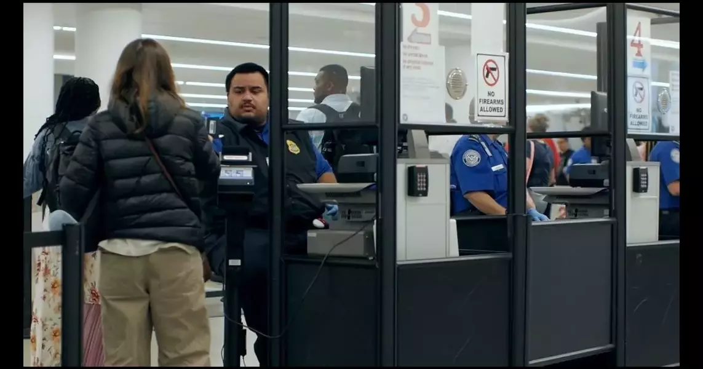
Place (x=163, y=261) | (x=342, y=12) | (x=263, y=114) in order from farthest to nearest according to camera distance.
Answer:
(x=342, y=12)
(x=263, y=114)
(x=163, y=261)

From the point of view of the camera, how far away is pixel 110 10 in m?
8.50

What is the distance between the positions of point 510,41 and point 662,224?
173cm

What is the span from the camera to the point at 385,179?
311cm

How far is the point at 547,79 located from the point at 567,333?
37.3 feet

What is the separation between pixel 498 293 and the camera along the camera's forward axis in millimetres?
3490

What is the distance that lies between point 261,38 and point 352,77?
3.03 meters

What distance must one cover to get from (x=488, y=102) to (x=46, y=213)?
212cm

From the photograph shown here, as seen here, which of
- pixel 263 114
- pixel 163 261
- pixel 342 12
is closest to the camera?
pixel 163 261

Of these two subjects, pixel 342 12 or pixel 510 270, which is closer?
pixel 510 270

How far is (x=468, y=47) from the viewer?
3.80m

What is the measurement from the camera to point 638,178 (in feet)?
13.7

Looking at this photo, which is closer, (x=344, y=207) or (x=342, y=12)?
(x=344, y=207)

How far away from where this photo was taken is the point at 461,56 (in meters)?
3.74

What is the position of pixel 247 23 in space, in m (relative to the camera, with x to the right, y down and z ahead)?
(-1.25, -1.93, 10.08)

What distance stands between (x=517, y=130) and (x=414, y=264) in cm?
82

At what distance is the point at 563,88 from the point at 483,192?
12.1m

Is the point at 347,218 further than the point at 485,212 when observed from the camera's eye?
No

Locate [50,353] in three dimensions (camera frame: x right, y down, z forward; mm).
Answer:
(-1306, 731, 3633)

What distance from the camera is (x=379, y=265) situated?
10.2ft

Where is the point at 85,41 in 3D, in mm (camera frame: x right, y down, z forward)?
(-2694, -1447, 8484)

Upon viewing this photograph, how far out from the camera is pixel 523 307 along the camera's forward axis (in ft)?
11.5

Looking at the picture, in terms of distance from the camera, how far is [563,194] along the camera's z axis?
4.44 metres
